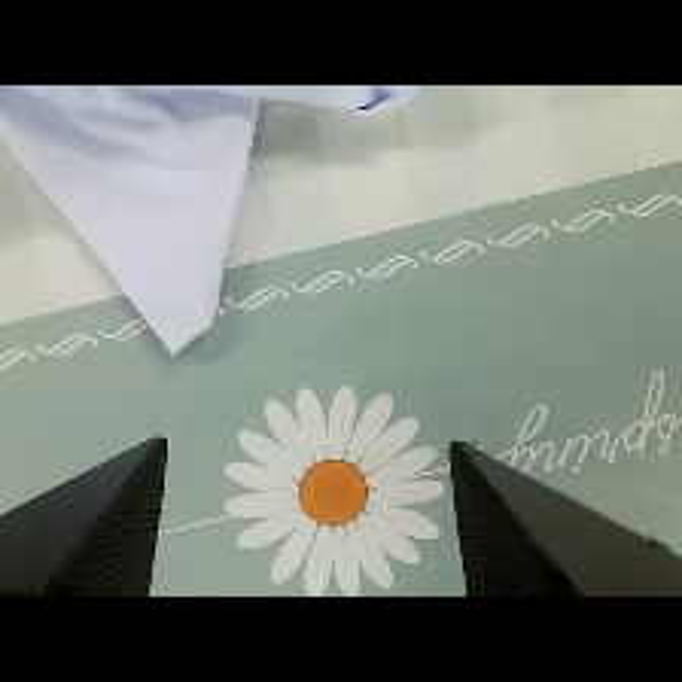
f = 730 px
point x=665, y=172 distance to camera:
38.2 cm
depth reading for point x=50, y=187:
37.8 cm
depth of point x=287, y=403:
39.7 cm
distance camera to point x=248, y=254:
38.5 cm
depth reading for point x=111, y=369:
39.4 cm
camera depth of point x=436, y=455:
40.2 cm
